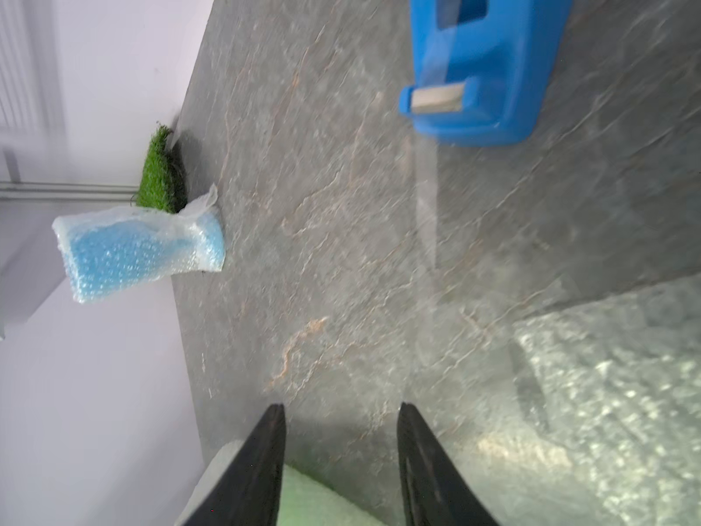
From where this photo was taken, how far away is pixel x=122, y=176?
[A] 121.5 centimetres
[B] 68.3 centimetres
B
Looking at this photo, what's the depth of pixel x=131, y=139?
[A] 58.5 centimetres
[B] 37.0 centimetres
A
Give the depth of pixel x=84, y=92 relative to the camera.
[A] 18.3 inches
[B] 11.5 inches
A
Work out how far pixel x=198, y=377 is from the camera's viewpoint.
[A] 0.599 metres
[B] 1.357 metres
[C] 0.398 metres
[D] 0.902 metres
A
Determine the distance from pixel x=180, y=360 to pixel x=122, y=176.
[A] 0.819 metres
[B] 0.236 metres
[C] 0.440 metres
C
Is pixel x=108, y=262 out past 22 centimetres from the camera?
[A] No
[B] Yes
B
